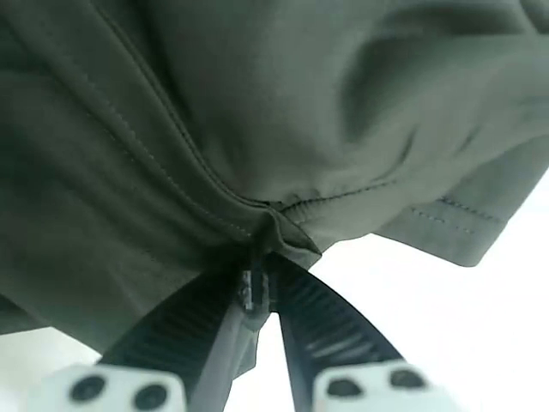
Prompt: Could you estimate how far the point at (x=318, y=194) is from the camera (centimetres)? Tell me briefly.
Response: Roughly 11.4 centimeters.

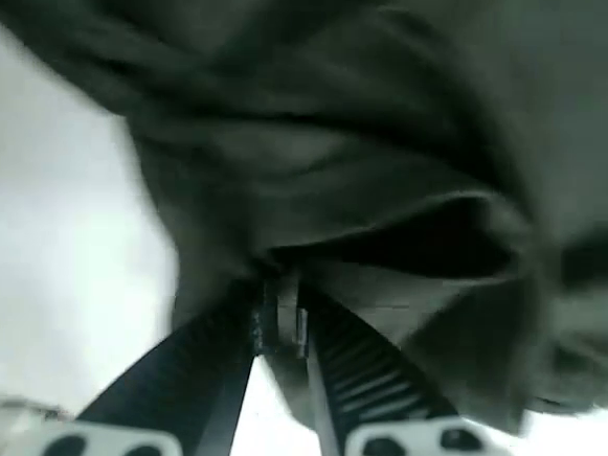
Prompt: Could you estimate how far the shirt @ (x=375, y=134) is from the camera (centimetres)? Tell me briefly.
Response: Roughly 12.1 centimeters.

